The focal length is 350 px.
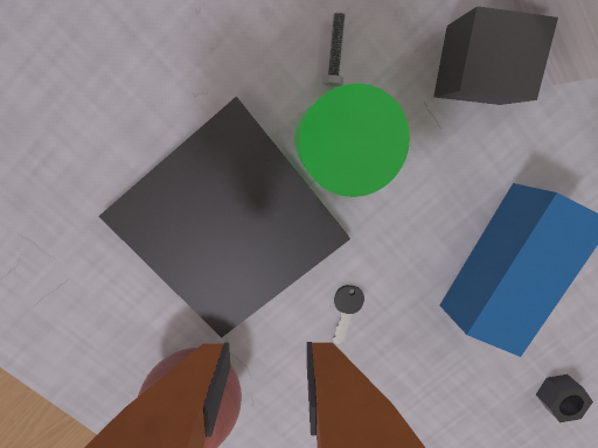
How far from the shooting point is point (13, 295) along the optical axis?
20.4 centimetres

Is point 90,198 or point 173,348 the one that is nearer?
point 90,198

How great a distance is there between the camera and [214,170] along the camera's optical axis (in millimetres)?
185

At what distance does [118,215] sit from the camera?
18.8 centimetres

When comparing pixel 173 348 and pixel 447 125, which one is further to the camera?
pixel 173 348

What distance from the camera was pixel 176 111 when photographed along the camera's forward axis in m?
0.183

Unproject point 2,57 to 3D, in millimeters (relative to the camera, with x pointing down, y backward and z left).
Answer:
(-83, -172, 148)

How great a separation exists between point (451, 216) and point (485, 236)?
0.078 ft

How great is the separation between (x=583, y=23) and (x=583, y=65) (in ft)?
0.069

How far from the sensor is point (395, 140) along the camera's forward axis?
0.447ft

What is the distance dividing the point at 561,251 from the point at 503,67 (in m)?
0.098

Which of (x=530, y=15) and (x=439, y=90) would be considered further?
(x=439, y=90)

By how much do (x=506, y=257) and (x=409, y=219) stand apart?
0.176 ft

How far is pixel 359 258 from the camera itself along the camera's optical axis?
21.0cm

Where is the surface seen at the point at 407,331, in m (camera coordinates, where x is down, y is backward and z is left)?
(0.070, -0.225, -0.070)

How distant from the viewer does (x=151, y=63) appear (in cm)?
17.7

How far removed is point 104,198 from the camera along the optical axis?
193 millimetres
